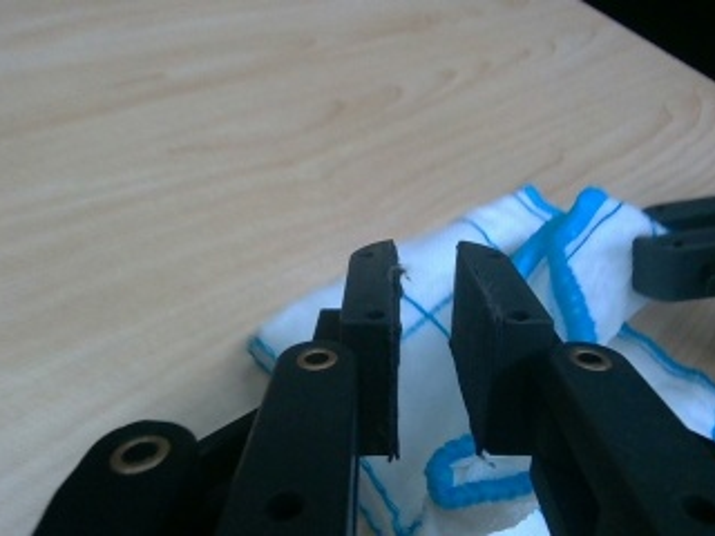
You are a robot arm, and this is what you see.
In this image, which is closer: the spot at 432,137 or the spot at 678,99?
(A) the spot at 678,99
(B) the spot at 432,137
Answer: (B)
Find the depth of the spot at 99,139.
(A) 144 millimeters
(B) 223 millimeters
Answer: (B)
I need the actual distance from the spot at 678,99 to the spot at 521,41, not the on-screen one.
(A) 126 millimeters
(B) 269 millimeters
(C) 59 millimeters
Answer: (A)
Could you estimate how far the spot at 173,349 is from the camera?
(A) 311 millimeters
(B) 48 millimeters
(C) 167 millimeters
(D) 90 millimeters
Answer: (C)
Work out how far the spot at 173,349 is from the spot at 99,139.
(A) 58 millimeters
(B) 115 millimeters
Answer: (B)
